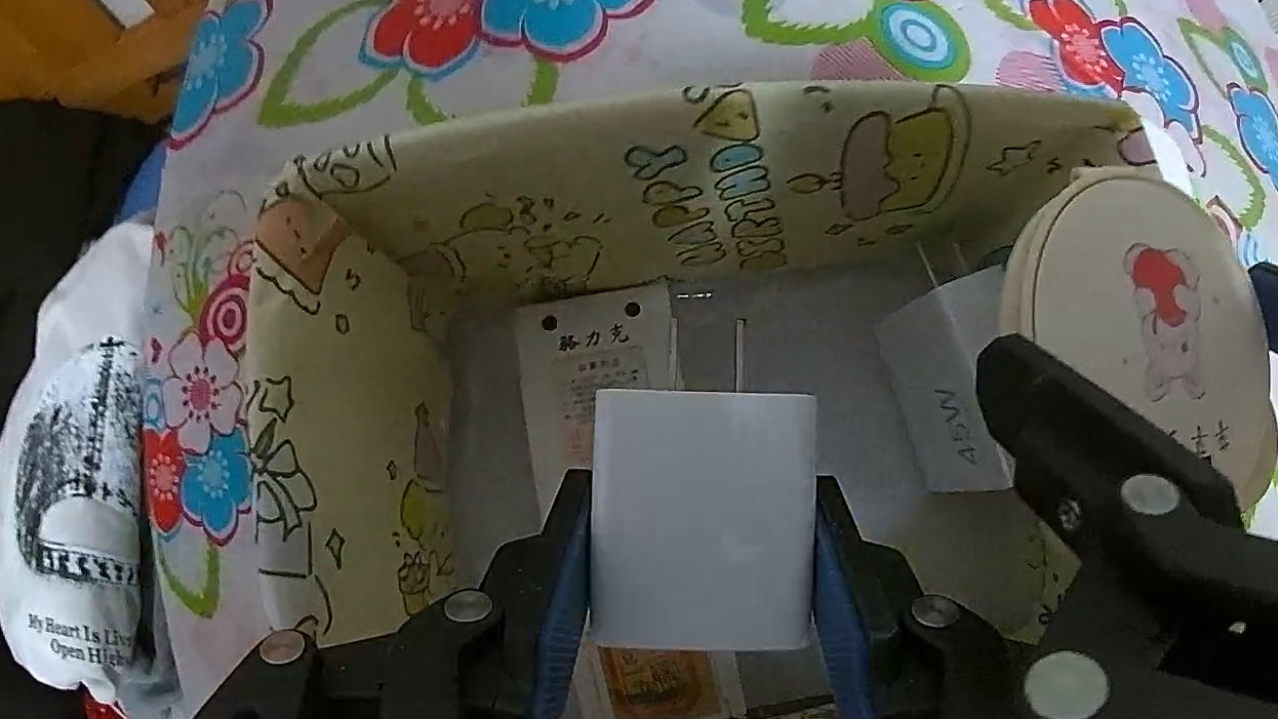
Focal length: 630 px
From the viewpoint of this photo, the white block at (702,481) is 4.1 inches away.
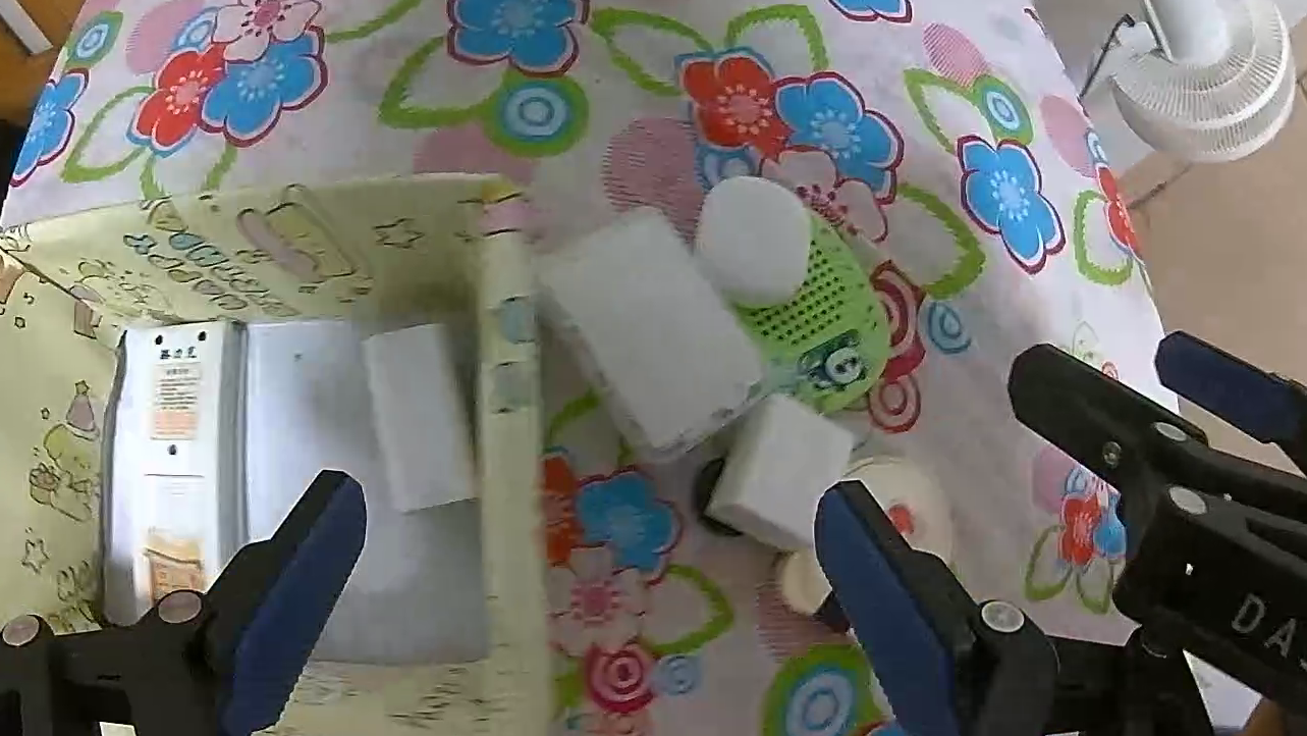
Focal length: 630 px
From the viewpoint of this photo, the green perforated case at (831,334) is 9.8 inches away.
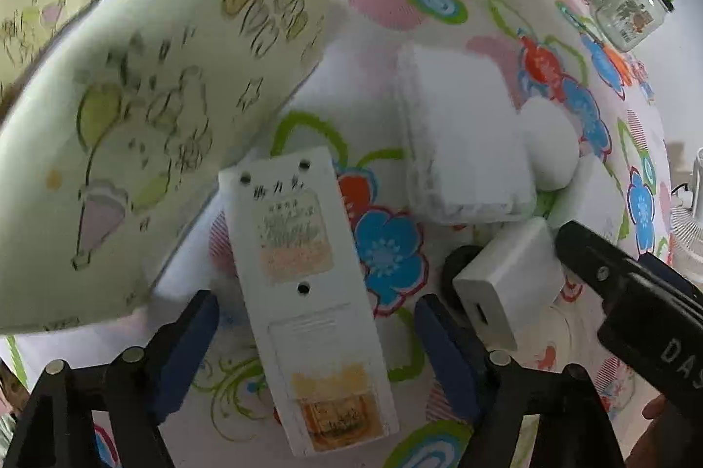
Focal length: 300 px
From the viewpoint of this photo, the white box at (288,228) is 4.2 inches away.
